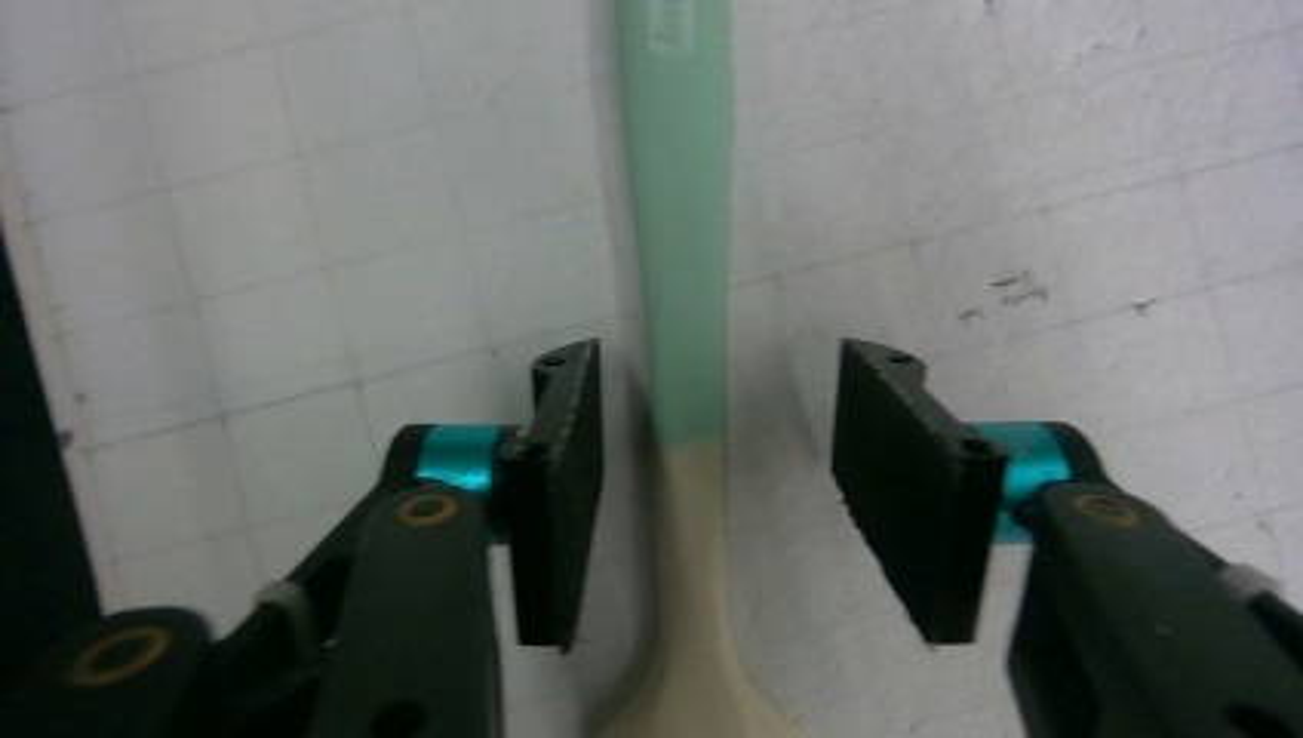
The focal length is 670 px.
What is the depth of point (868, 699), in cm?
11.3
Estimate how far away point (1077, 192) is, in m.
0.113
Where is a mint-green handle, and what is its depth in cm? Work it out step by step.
Pixel: (677, 50)
Edge pixels: (634, 221), (726, 221)
Span in the image = 726 - 634 = 92 px
True span: about 1.5 cm
Depth = focal length * true span / span in the image = 670 * 1.5 / 92 = 10.9 cm
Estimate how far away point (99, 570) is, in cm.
11.3
